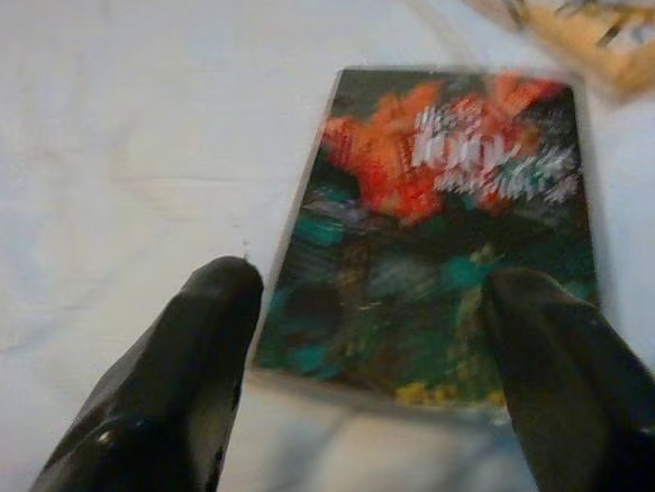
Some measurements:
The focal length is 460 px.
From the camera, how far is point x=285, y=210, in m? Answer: Looks like 0.232 meters.
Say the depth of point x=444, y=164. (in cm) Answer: Approximately 23.4 centimeters.
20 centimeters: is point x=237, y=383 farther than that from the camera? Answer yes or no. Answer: no
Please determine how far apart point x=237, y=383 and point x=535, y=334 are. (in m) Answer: approx 0.056 meters
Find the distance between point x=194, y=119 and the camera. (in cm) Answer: The depth is 28.1 centimeters.
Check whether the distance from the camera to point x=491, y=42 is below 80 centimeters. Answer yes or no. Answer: yes
